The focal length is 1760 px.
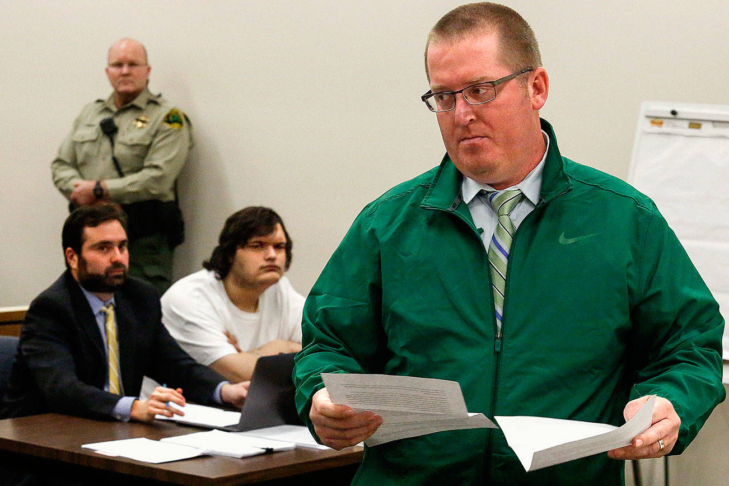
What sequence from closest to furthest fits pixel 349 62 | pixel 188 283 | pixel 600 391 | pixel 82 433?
pixel 600 391 → pixel 82 433 → pixel 188 283 → pixel 349 62

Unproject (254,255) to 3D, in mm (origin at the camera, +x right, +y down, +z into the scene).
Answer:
(-482, 55, 7734)

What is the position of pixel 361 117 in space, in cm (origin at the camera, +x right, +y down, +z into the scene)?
(-2, -73, 1028)

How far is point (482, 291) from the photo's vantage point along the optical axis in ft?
9.63

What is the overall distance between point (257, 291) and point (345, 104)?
2.84 metres

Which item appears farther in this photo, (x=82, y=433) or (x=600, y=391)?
(x=82, y=433)

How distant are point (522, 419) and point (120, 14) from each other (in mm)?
10028

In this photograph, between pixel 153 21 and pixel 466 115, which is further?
pixel 153 21

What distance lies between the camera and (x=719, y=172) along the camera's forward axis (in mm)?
6520

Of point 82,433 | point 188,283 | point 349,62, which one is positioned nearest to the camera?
point 82,433

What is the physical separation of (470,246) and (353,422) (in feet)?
1.53

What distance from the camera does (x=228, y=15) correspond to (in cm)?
1136

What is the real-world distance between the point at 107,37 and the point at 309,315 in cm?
961

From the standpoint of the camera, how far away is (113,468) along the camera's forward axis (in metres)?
4.57

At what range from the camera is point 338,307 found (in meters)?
3.09

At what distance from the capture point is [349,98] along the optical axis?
1037 centimetres

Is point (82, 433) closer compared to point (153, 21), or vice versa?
point (82, 433)

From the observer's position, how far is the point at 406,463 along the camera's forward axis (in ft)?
9.67

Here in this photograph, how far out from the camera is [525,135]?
120 inches

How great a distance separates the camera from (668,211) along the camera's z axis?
666 cm

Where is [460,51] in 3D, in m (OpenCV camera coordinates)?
(0.16, -0.32, 2.95)

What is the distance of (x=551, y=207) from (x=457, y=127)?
8.3 inches

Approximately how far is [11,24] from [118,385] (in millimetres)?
7425
